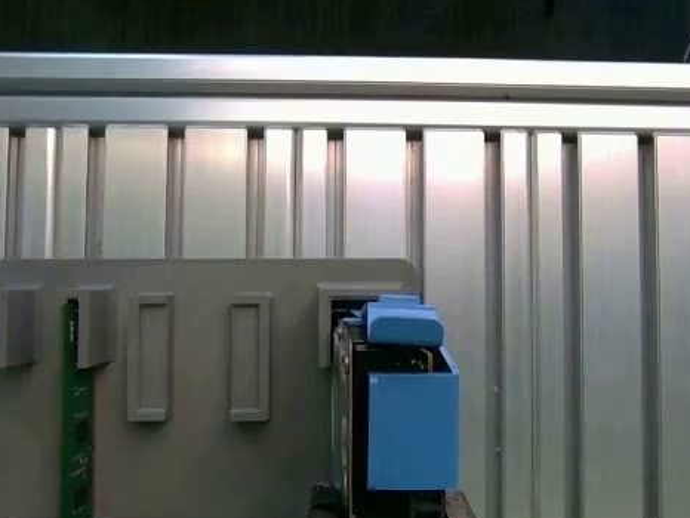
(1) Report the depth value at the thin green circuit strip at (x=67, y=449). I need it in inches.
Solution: 10.0 in
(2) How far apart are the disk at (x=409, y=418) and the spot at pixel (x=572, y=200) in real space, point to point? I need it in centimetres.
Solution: 21.4 cm
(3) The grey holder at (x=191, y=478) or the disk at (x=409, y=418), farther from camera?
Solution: the grey holder
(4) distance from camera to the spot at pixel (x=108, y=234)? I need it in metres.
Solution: 0.289 m
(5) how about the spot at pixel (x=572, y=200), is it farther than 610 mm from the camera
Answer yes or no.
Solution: no
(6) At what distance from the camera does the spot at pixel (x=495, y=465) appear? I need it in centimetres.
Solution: 28.9 cm
